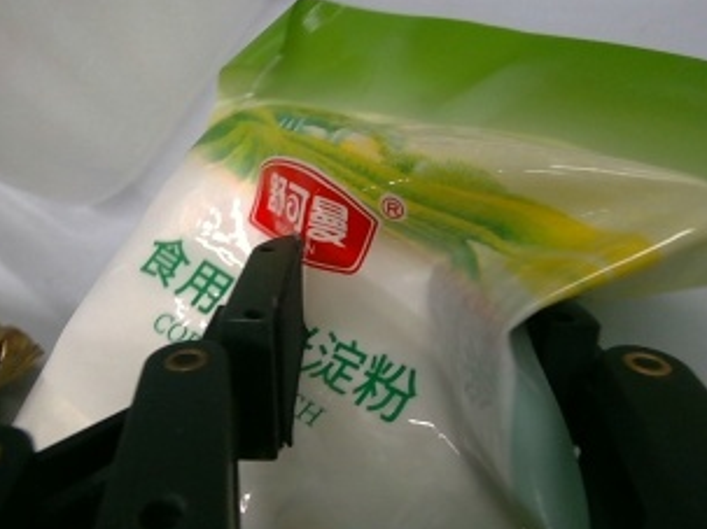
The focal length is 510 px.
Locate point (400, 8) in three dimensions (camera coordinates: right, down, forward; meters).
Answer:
(0.015, -0.081, 0.158)

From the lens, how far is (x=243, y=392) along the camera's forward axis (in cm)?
7.2

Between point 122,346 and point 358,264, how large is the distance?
47mm

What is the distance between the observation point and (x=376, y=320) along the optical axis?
88 millimetres

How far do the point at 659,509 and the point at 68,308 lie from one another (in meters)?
0.159

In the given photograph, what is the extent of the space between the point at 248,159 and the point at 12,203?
0.383 feet

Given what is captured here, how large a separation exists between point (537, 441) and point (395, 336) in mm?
27

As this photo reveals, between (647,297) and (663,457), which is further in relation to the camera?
(647,297)

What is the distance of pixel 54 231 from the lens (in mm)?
165

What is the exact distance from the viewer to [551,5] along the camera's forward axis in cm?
14.7

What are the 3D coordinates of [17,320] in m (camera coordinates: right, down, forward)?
(-0.107, 0.018, 0.159)

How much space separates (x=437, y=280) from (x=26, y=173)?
158 millimetres

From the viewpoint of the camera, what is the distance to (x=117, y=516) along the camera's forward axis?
1.80 inches

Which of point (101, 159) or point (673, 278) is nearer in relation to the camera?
point (673, 278)

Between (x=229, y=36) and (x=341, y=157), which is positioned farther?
(x=229, y=36)

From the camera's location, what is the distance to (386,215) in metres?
0.098

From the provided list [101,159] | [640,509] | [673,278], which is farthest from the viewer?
[101,159]

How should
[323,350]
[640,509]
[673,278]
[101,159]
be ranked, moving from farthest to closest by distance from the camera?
[101,159] > [673,278] > [323,350] > [640,509]

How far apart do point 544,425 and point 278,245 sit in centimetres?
5.3

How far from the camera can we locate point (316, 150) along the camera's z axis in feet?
0.339

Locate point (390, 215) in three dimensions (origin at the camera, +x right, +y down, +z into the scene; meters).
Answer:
(0.007, -0.009, 0.098)

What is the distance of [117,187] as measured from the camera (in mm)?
159

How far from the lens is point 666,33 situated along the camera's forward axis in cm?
13.8
